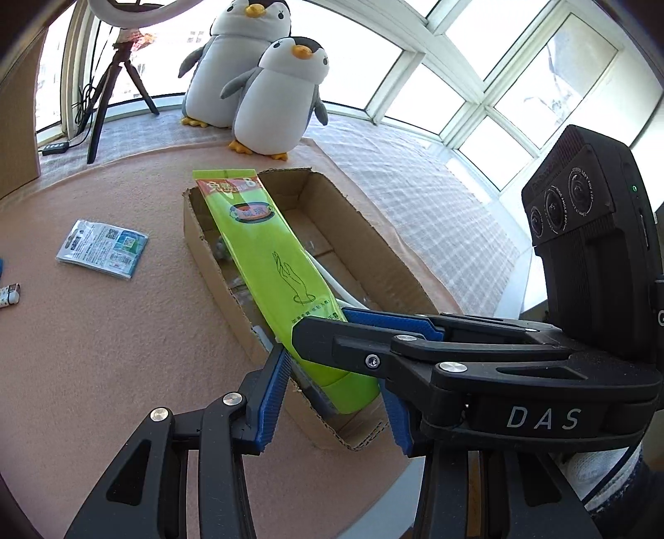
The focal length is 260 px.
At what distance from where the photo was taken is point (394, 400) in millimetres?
77

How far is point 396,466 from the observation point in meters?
0.204

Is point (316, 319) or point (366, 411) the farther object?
point (366, 411)

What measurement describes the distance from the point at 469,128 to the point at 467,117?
0.247ft

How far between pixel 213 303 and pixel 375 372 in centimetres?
18.8

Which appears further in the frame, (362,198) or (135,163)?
(362,198)

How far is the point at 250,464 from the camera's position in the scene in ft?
0.519

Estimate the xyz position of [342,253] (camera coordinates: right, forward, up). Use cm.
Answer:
(1.1, 31.2, 3.5)

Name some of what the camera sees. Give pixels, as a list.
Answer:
- pink mat (103,352)
- flat packet (101,249)

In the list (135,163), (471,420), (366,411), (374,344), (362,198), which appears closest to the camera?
(471,420)

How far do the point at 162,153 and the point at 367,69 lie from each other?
677 millimetres

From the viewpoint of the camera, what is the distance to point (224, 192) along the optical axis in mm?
126

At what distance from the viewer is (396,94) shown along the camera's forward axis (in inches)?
27.12

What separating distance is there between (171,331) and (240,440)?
0.560ft

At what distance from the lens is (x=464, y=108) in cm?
102.9

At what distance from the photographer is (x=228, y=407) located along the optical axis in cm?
6.9

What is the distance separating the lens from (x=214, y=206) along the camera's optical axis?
0.387 feet

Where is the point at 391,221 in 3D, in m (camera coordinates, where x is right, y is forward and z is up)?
(0.102, 0.434, 0.109)
